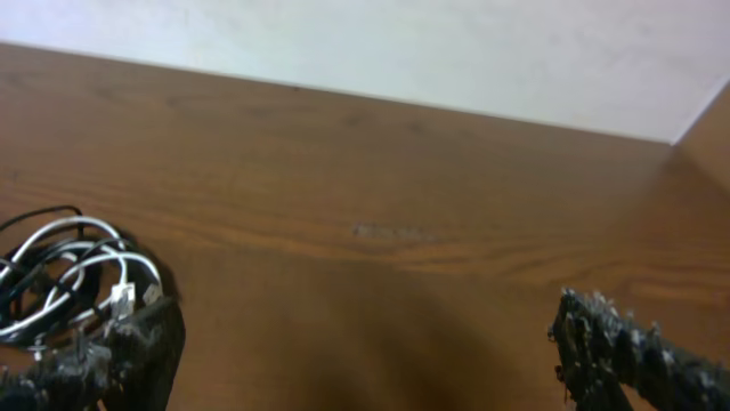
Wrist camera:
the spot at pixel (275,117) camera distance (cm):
48.8
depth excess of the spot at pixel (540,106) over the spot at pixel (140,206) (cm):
25.2
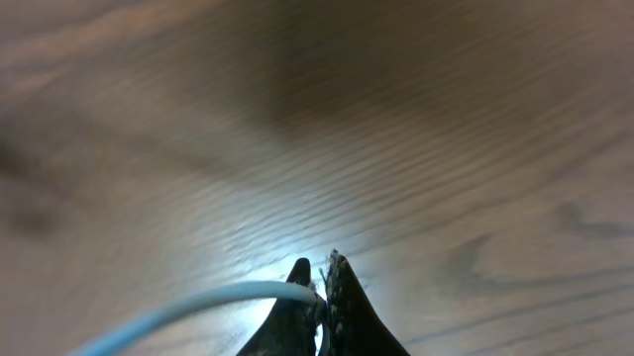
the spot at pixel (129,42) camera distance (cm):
17.5
